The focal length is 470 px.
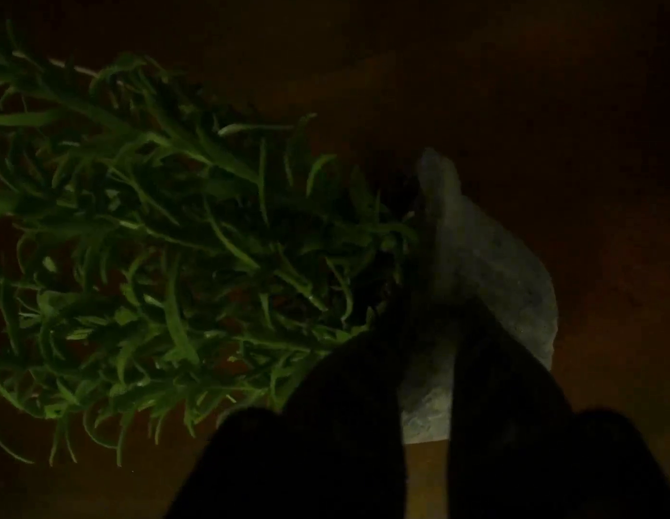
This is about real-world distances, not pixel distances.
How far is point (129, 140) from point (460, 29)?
0.571ft

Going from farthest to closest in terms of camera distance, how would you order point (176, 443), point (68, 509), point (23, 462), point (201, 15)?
point (23, 462) → point (68, 509) → point (176, 443) → point (201, 15)

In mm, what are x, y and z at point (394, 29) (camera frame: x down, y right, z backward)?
(-114, 27, -220)

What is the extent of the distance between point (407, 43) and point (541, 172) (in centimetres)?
9.9

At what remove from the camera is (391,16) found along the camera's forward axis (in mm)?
211

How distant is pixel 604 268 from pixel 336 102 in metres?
0.160

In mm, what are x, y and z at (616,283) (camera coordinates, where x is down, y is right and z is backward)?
(11, 108, -165)

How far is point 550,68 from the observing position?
7.69 inches

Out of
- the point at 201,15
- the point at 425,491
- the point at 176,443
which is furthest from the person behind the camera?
the point at 176,443

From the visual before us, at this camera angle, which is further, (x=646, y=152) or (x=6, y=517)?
(x=6, y=517)

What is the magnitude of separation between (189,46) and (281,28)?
53 millimetres

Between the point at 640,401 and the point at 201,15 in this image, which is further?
the point at 201,15

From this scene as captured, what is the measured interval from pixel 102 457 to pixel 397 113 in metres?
0.247

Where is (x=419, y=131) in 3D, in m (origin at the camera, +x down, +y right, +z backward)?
(-0.062, 0.039, -0.221)

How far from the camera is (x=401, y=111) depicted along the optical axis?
0.228 metres

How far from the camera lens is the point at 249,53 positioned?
0.244 meters

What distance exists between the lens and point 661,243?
0.522ft

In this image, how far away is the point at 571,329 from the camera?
0.558 feet

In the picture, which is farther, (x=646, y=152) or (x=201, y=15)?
(x=201, y=15)

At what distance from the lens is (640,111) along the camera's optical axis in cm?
17.2

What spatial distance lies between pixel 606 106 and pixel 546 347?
113 millimetres

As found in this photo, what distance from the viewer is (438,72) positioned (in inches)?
8.77

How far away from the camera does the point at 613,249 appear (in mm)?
168
